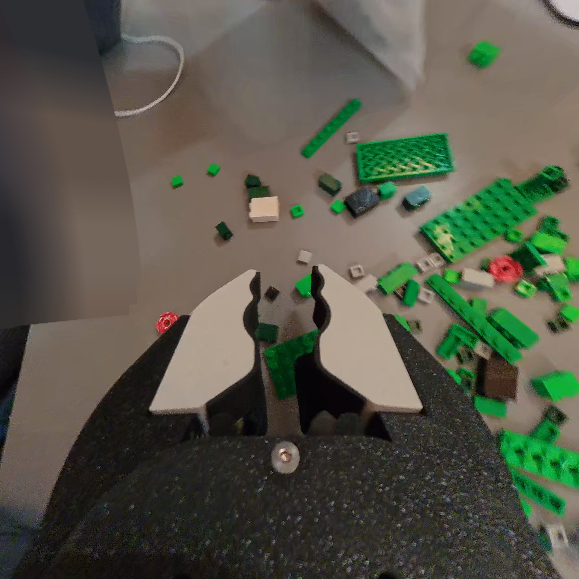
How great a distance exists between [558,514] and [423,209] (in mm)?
182

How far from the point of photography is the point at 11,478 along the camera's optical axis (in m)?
0.16

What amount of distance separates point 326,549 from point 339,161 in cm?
21.1

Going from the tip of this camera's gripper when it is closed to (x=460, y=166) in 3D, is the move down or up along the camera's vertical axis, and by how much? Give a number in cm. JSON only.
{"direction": "up", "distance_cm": 8.0}

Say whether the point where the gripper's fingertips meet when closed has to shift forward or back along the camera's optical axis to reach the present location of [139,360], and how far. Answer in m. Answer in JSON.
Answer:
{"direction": "back", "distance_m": 0.068}

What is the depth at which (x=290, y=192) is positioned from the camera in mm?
190

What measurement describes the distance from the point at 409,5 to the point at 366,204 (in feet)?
0.36

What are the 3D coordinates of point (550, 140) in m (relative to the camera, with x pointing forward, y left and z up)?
(0.171, -0.184, 0.105)

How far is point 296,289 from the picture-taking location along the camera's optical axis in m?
0.17

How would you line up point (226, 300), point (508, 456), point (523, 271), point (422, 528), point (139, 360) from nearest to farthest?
1. point (422, 528)
2. point (139, 360)
3. point (226, 300)
4. point (508, 456)
5. point (523, 271)

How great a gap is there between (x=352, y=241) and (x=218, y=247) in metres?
0.10

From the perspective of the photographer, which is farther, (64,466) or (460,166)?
(460,166)

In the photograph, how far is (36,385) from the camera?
0.18 meters

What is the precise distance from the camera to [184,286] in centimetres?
18.3

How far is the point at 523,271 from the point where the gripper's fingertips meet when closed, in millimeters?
145

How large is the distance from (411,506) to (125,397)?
0.07 meters

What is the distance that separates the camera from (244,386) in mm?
69

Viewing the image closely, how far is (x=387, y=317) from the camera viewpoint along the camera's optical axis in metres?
0.09

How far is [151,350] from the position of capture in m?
0.08

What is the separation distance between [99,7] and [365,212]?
30.4 centimetres

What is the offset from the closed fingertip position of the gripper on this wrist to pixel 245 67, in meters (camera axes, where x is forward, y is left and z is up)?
(0.084, 0.039, 0.198)

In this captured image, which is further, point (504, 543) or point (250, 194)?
point (250, 194)

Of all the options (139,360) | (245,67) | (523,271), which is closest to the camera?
(139,360)

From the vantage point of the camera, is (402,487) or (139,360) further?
(139,360)

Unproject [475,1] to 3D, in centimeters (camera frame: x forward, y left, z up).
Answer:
(21.0, -16.1, 24.9)

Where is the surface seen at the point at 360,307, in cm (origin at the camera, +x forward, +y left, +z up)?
(9.7, -2.8, -0.7)

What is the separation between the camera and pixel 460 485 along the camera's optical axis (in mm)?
49
